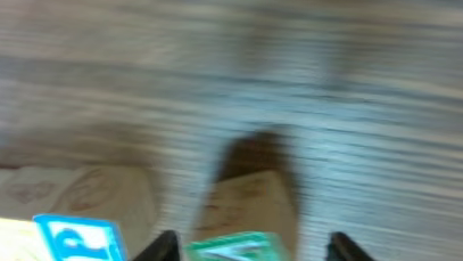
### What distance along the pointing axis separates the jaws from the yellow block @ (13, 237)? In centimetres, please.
About 2.8 cm along the axis.

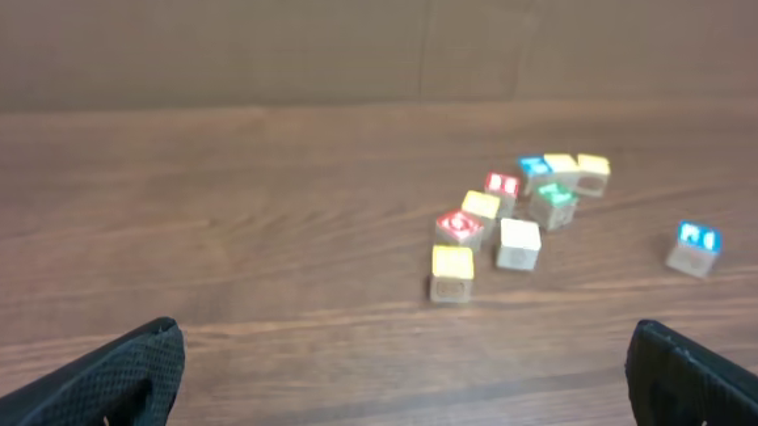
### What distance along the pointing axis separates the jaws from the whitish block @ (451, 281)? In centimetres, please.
About 18.1 cm along the axis.

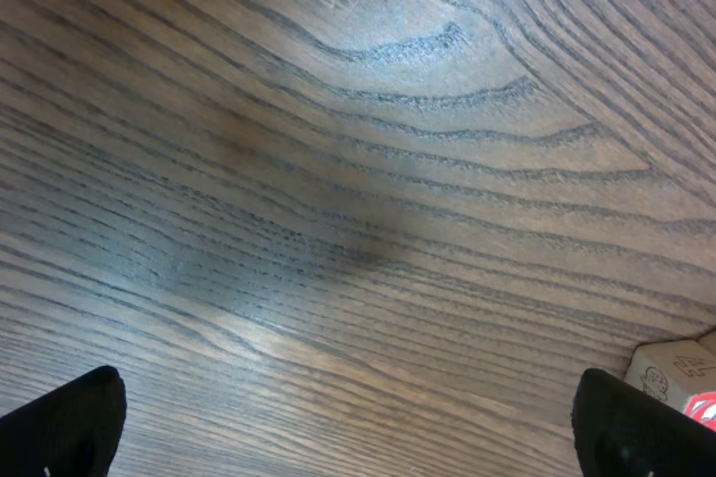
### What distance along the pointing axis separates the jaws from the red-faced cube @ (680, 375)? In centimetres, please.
About 6.8 cm along the axis.

